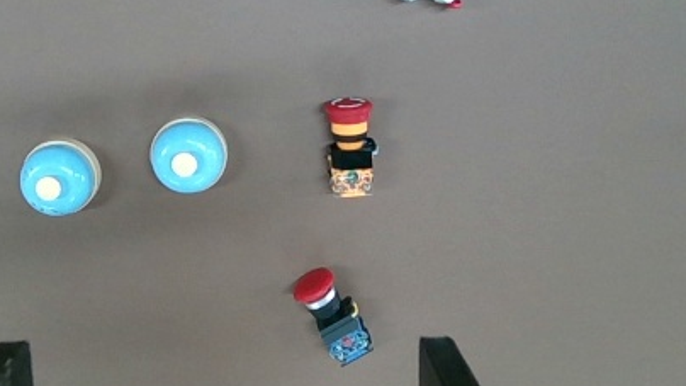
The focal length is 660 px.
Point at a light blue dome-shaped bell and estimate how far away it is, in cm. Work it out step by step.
Pixel: (58, 175)
Endpoints: (21, 177), (101, 177)
Size in pixels = 101 - 21 = 80 px
Actual size: about 6.2 cm
Depth = focal length * actual size / size in pixels = 660 * 6.2 / 80 = 51.1 cm
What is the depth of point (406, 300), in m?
0.576
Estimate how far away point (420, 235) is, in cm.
56.6
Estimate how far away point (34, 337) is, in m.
0.584
